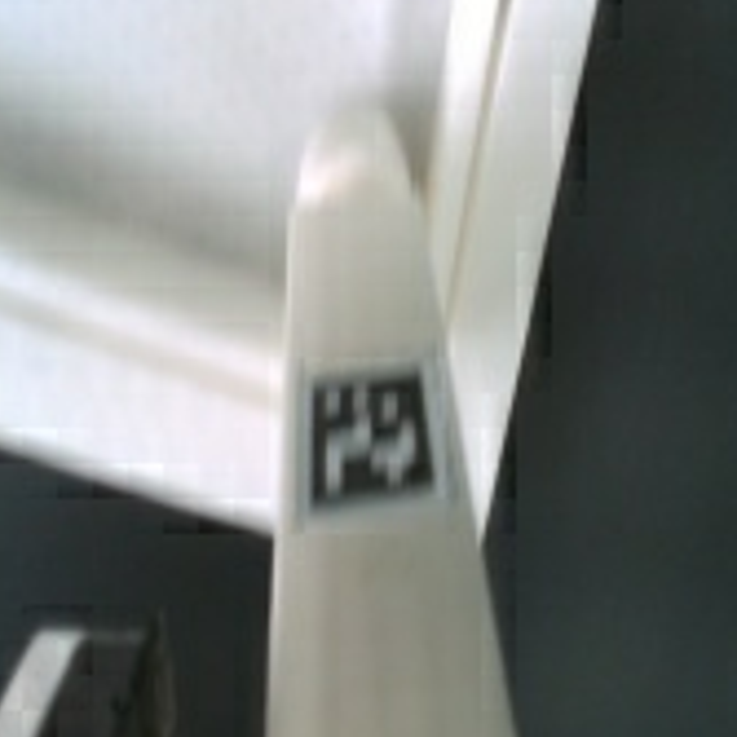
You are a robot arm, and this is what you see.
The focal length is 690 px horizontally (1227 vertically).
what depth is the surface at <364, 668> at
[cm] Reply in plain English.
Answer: 10.1 centimetres.
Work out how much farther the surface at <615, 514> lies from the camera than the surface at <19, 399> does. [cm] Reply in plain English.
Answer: Close to 5.0 centimetres.
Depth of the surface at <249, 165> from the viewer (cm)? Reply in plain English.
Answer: Its depth is about 20.2 centimetres.
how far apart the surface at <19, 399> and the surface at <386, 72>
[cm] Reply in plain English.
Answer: It comes to 10.8 centimetres.
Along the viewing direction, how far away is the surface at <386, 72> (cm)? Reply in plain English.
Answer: I'd estimate 19.7 centimetres.
